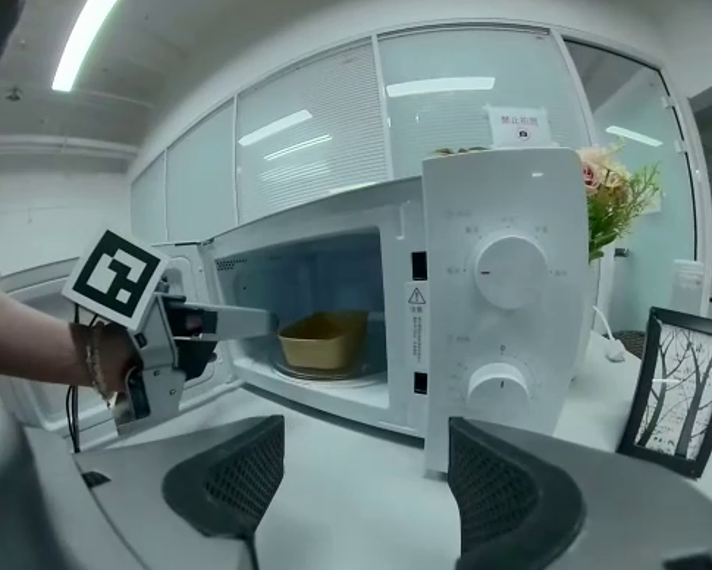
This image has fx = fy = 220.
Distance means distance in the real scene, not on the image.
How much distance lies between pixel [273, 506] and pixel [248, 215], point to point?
160.7 cm.
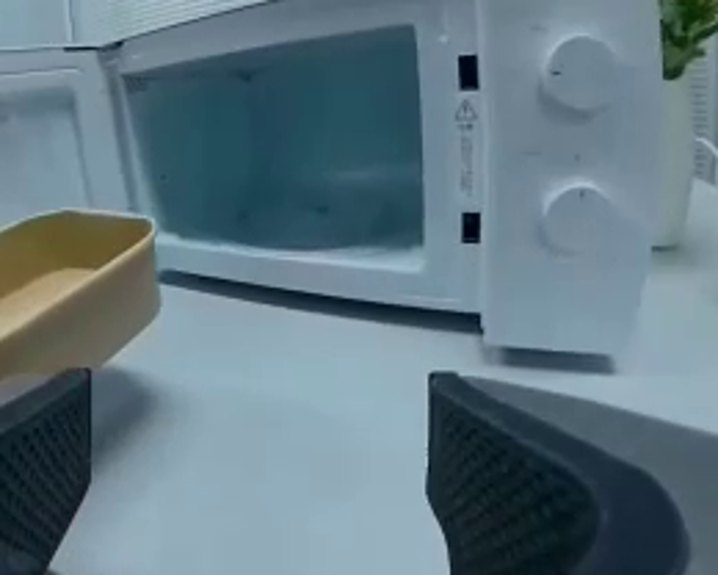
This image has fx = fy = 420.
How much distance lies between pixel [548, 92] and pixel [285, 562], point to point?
26.0 cm.
